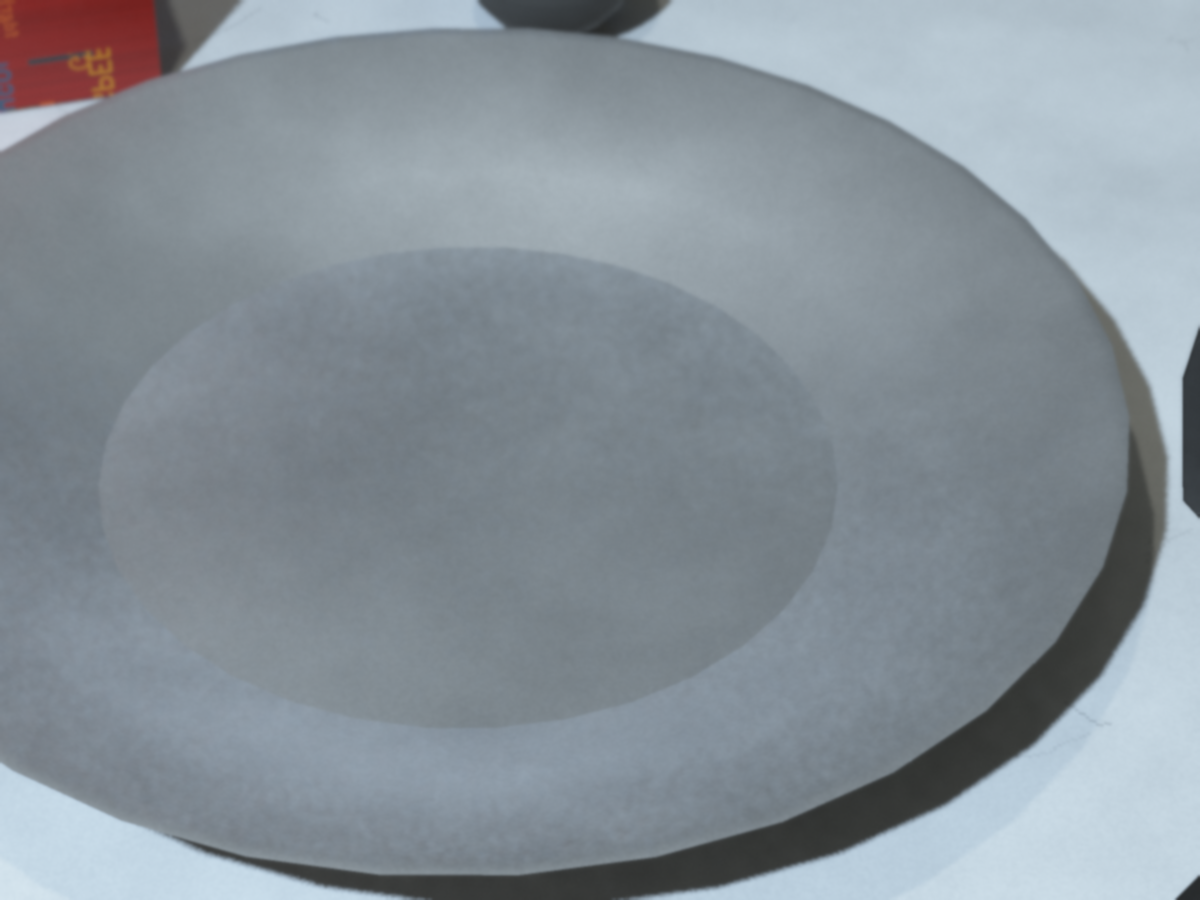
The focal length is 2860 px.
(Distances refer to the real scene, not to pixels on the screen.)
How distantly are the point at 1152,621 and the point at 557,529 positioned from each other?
10.3 cm

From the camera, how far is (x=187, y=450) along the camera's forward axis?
511 mm

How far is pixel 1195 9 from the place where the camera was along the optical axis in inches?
25.17

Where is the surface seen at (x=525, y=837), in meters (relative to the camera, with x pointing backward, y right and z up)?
(-0.420, -0.011, -0.057)

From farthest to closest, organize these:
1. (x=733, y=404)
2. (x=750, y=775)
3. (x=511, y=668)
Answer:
(x=733, y=404)
(x=511, y=668)
(x=750, y=775)

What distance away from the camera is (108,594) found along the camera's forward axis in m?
0.48

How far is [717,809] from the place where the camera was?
423 mm

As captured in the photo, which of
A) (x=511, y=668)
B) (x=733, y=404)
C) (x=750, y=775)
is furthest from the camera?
(x=733, y=404)

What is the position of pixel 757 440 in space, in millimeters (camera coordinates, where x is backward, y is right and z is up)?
(-516, 28, 2)

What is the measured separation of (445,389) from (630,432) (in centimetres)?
3.6

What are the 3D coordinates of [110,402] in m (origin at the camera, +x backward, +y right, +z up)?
(-0.520, -0.089, 0.009)

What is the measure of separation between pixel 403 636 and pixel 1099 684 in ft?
0.38

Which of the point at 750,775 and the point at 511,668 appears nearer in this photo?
the point at 750,775

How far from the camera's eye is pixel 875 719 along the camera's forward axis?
441 millimetres

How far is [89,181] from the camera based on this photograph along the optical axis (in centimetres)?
55.0

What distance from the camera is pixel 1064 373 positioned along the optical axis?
50.5cm

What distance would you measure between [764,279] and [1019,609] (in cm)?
11.2

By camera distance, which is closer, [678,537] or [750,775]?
[750,775]

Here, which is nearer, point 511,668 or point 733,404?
point 511,668

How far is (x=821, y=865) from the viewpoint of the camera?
0.44 m

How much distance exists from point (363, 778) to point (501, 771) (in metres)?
0.02

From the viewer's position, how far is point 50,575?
480mm
